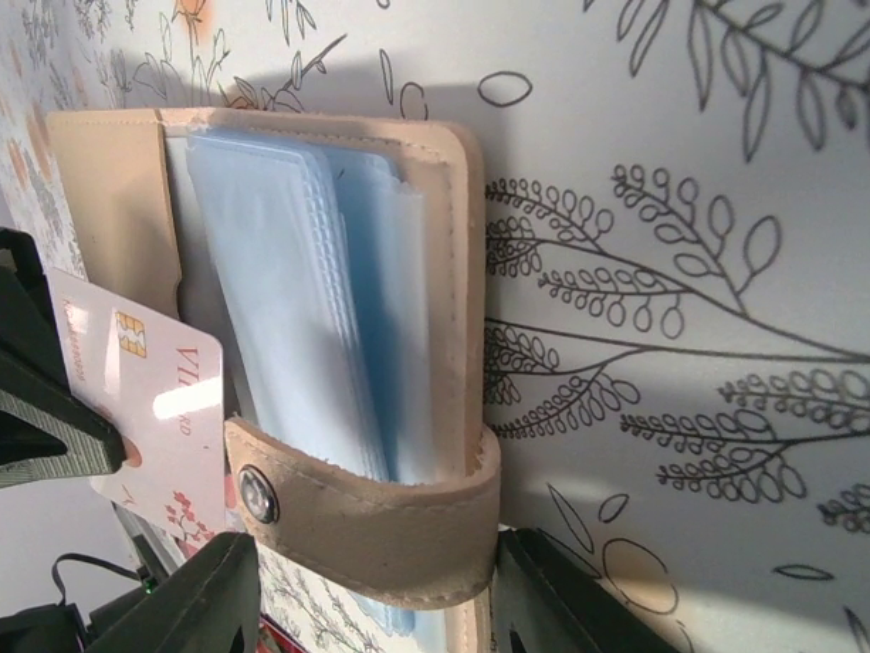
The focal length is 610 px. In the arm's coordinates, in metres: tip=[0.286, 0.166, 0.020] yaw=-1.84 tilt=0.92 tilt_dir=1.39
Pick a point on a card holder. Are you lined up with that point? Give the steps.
Card holder: pixel (398, 540)
Where the gripper would land, going straight down: (385, 562)
Gap right in the image ≈ 0.008 m
Gap up in the image ≈ 0.014 m
Image right, in the arm's axes = (cos(yaw), sin(yaw)) = (cos(-1.84), sin(-1.84)) = (-0.266, -0.964)
Image up, in the arm's axes = (-sin(yaw), cos(yaw)) = (0.964, -0.266)
Move = gap right · image right + gap up · image up = 0.008 · (-0.266, -0.964) + 0.014 · (0.964, -0.266) = (0.011, -0.011) m
Target = tip + move = (0.286, 0.166) + (0.011, -0.011) = (0.297, 0.155) m
Distance to move = √(0.011² + (-0.011)²) = 0.016 m
Lined up (within 0.02 m)? 0.016 < 0.02, so yes
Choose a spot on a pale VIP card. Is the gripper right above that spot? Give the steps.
Pale VIP card: pixel (142, 361)
Where the gripper would land, going straight down: (385, 562)
Gap right in the image ≈ -0.089 m
Gap up in the image ≈ -0.001 m
Image right, in the arm's axes = (cos(yaw), sin(yaw)) = (cos(-1.84), sin(-1.84)) = (-0.266, -0.964)
Image up, in the arm's axes = (-sin(yaw), cos(yaw)) = (0.964, -0.266)
Move = gap right · image right + gap up · image up = -0.089 · (-0.266, -0.964) + (-0.001) · (0.964, -0.266) = (0.023, 0.086) m
Target = tip + move = (0.286, 0.166) + (0.023, 0.086) = (0.309, 0.252) m
Distance to move = √(0.023² + 0.086²) = 0.089 m
Lined up (within 0.02 m)? 0.089 ≥ 0.02, so no
